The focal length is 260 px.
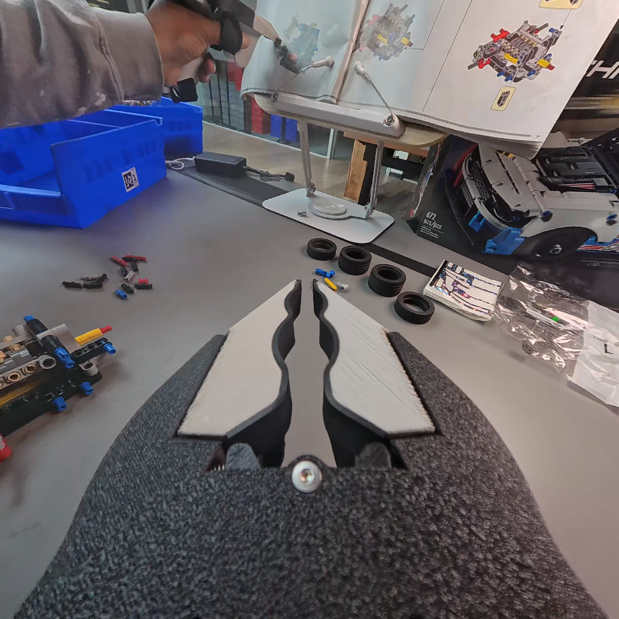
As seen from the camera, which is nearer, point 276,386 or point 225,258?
point 276,386

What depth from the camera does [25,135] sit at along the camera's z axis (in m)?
0.443

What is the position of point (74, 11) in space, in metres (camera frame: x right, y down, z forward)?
(-0.226, -0.287, 0.250)

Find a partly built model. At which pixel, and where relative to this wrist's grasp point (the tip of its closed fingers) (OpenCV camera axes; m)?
(43, 365), offset (-0.172, 0.051, 0.015)

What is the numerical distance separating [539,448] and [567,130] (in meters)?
0.351

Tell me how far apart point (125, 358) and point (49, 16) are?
0.322 metres

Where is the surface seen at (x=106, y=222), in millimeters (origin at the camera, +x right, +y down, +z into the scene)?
(-296, -127, 379)

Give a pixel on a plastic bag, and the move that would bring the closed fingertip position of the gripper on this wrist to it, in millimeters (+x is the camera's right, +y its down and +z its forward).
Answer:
(549, 321), offset (280, 29, 151)

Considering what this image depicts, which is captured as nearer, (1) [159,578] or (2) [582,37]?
(1) [159,578]

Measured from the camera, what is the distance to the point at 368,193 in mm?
2049

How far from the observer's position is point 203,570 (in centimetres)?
4.0

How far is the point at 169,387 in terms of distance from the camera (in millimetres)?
75

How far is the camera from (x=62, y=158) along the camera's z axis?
0.301 metres

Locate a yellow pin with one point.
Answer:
(329, 284)

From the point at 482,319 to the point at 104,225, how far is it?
0.518 m

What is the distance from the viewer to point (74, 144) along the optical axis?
314 millimetres

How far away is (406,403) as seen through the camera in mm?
71

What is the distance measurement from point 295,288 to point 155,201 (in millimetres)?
456

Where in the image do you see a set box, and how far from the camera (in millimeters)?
(519, 207), 357 millimeters

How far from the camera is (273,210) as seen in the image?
47.7 centimetres

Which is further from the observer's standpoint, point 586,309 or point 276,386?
point 586,309

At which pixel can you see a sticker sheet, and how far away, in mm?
[462, 289], 338 mm
